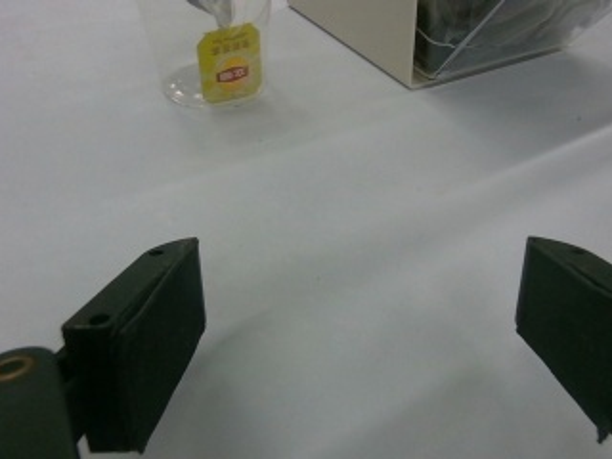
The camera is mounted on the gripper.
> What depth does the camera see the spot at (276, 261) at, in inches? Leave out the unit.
5.1
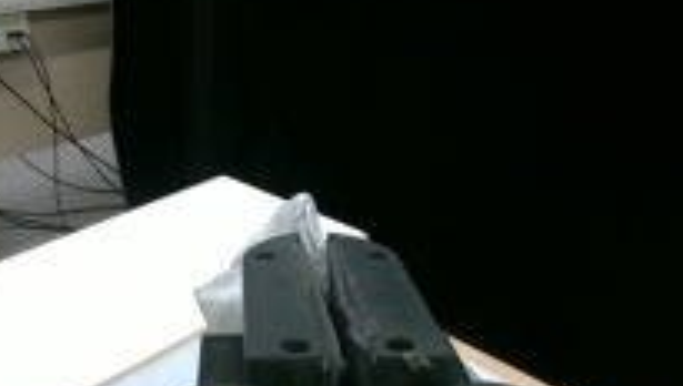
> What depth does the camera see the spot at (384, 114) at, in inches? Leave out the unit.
52.6
